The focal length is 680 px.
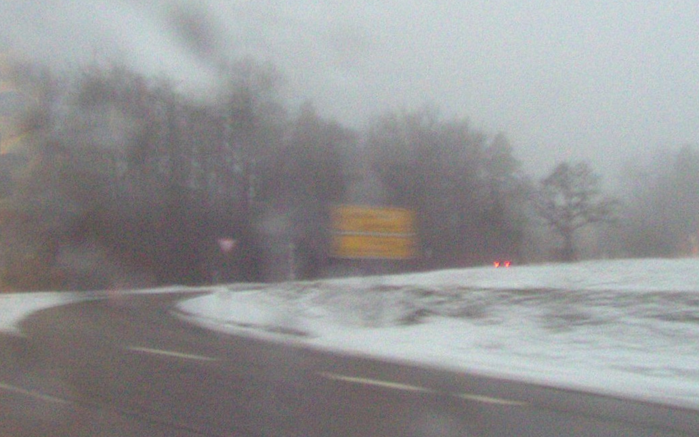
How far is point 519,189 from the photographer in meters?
59.0

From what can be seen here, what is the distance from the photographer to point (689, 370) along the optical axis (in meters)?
12.1

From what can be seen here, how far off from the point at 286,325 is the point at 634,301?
941cm

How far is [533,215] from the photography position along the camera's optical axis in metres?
60.0

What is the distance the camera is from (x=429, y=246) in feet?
59.9

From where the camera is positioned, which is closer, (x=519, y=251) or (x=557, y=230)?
(x=519, y=251)

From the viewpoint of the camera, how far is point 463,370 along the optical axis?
1076cm

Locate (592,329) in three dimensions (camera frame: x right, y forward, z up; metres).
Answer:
(5.29, 14.79, -2.35)

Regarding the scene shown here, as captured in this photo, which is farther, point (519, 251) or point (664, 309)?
point (519, 251)

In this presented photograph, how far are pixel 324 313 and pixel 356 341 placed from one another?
682 centimetres

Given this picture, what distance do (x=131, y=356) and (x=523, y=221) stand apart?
48.6m

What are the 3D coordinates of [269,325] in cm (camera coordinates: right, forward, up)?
(-231, 1932, -301)

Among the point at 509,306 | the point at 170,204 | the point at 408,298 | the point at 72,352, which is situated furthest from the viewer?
the point at 170,204

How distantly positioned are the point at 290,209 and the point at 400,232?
3067 mm

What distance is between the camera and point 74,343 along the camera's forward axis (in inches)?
627

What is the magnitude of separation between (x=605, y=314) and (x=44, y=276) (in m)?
50.9

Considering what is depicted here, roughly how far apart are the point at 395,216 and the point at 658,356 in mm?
7495

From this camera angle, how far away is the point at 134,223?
5787cm

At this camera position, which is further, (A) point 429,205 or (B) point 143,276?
(B) point 143,276

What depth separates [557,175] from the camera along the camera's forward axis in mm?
63967

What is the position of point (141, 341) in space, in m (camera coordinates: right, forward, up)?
(-5.11, 16.35, -2.93)

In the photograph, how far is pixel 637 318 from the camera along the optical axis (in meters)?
14.5

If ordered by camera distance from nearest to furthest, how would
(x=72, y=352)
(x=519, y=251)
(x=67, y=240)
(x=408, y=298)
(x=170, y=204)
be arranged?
(x=72, y=352), (x=408, y=298), (x=67, y=240), (x=519, y=251), (x=170, y=204)
